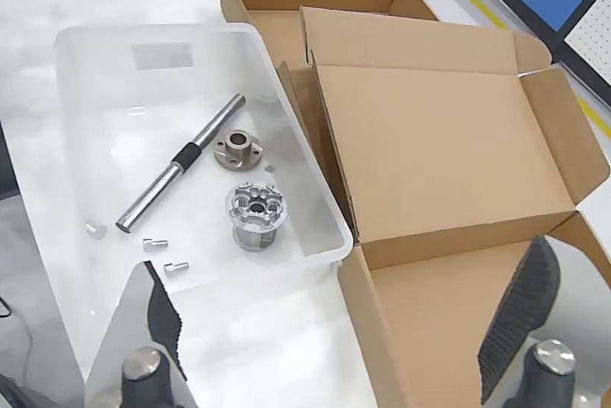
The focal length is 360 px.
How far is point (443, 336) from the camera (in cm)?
37.6
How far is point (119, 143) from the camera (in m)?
0.399
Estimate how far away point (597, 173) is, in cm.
42.8
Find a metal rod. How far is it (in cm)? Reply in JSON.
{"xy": [189, 153], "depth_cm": 39.3}
